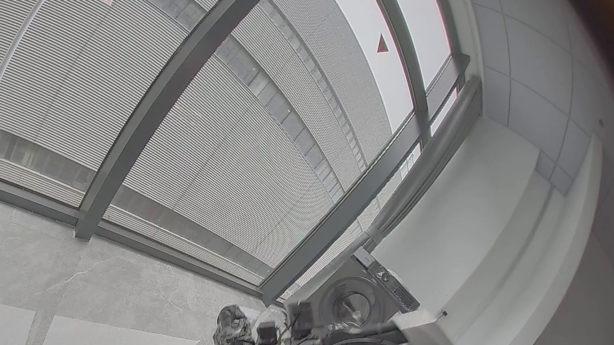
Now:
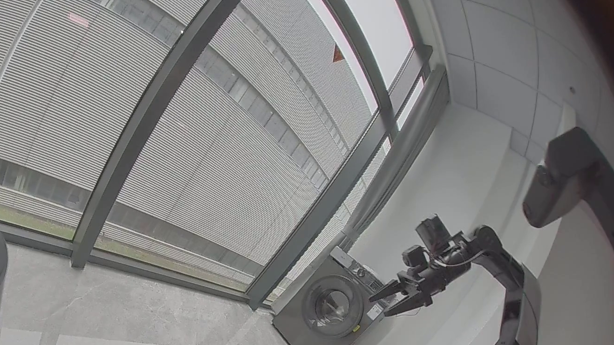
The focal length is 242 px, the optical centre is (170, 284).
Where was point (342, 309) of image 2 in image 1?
[359, 314]
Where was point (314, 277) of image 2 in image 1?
[335, 277]
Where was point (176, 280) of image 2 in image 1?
[190, 266]
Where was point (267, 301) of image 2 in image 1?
[280, 299]
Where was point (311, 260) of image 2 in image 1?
[330, 259]
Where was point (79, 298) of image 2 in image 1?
[81, 274]
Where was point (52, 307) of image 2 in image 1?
[48, 282]
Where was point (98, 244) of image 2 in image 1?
[107, 214]
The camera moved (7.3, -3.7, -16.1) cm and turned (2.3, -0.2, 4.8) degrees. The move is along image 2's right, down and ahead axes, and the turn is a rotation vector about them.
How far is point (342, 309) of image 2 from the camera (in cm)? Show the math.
In image 1: (359, 314)
Lens distortion: too large to triangulate
Estimated depth ≈ 158.0 cm
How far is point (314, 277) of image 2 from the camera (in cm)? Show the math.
In image 1: (335, 277)
Lens distortion: too large to triangulate
Estimated depth ≈ 171.2 cm
